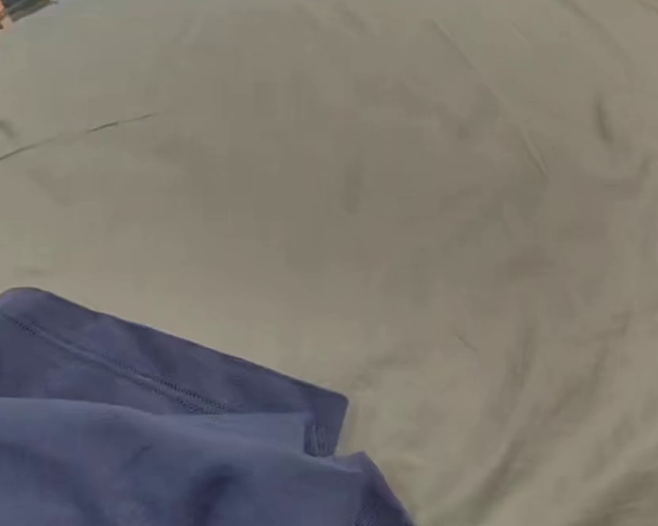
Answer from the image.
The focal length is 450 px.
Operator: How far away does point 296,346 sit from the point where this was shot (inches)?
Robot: 5.6 in
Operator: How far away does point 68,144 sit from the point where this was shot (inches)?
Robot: 10.1 in
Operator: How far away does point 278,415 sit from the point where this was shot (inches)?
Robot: 4.9 in
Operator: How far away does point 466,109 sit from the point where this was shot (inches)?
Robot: 9.1 in
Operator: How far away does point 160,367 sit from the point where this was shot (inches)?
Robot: 5.3 in
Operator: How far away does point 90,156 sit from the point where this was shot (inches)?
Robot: 9.5 in
